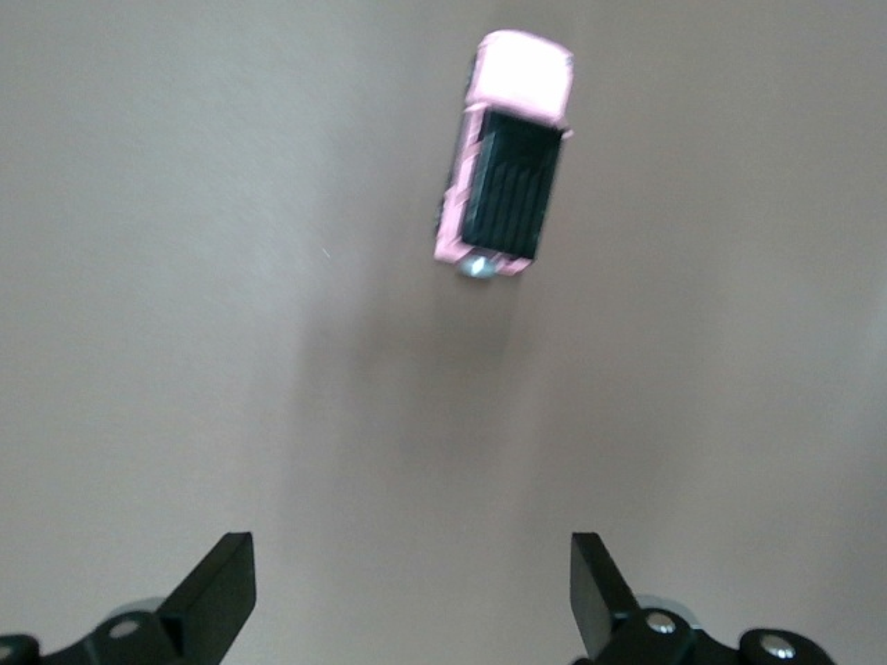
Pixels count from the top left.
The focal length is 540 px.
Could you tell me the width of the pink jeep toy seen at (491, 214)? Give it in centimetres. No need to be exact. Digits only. 5
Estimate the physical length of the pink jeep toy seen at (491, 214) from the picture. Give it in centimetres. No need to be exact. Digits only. 12
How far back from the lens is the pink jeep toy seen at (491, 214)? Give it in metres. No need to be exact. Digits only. 0.27
